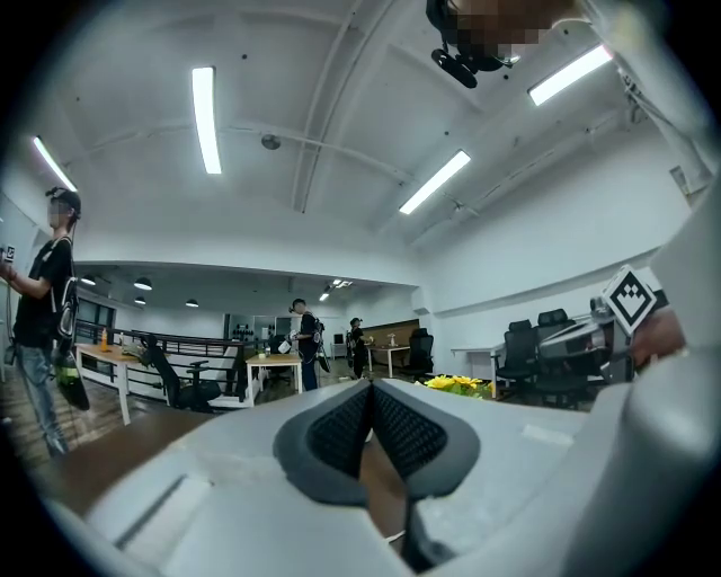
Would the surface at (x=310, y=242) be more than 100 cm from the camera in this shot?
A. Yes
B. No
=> A
